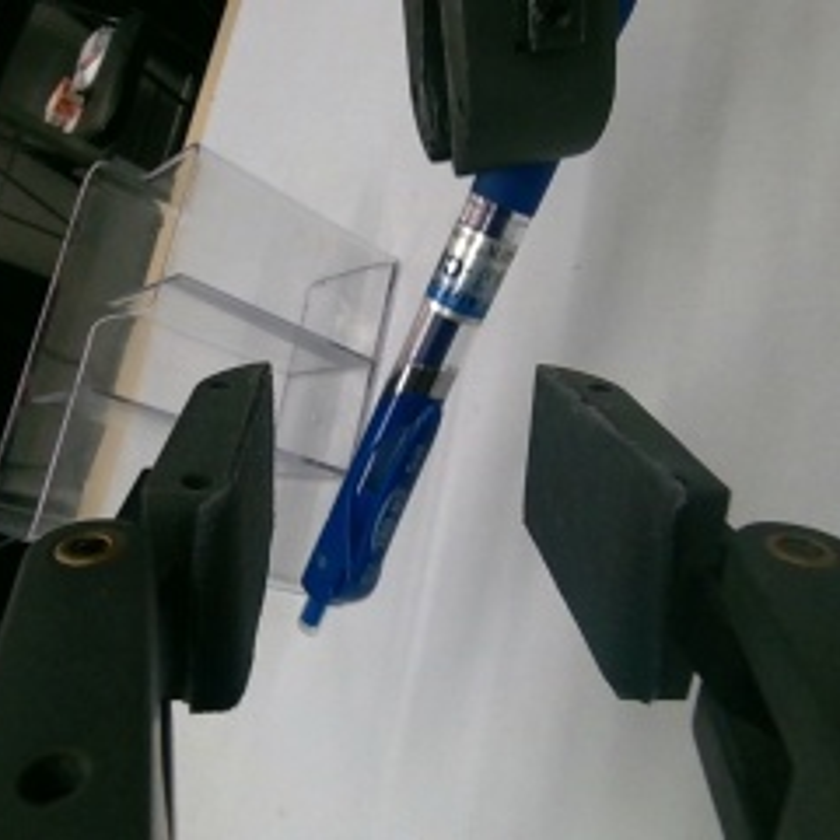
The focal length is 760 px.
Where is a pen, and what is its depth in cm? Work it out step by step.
Location: (505, 197)
Edge pixels: (391, 379), (442, 401)
Size in pixels = sqrt((442 - 391)^2 + (401 - 379)^2) = 56 px
Physical size: about 1.0 cm
Depth = focal length * physical size / size in pixels = 760 * 1.0 / 56 = 13.6 cm
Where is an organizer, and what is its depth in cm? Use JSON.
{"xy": [211, 278], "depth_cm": 23.1}
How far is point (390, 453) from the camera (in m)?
0.146
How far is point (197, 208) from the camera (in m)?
0.229
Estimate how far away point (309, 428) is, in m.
0.256
